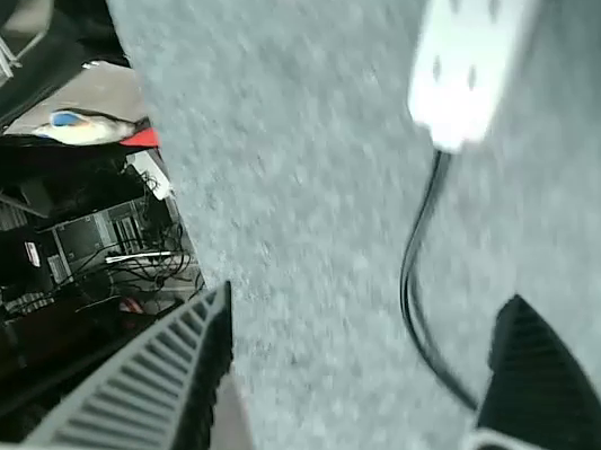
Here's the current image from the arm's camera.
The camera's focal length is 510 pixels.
Where along the depth axis is pixel (x=318, y=217), counting from the camera? 31.9 cm
How far off is pixel (x=104, y=382) from whoever took this picture? 9.1 cm
Using depth, how far is pixel (x=572, y=290) from pixel (x=582, y=336)? 2.6 cm
Identify whichever of pixel (x=582, y=336) and pixel (x=523, y=394) lies farther from the camera. pixel (x=582, y=336)
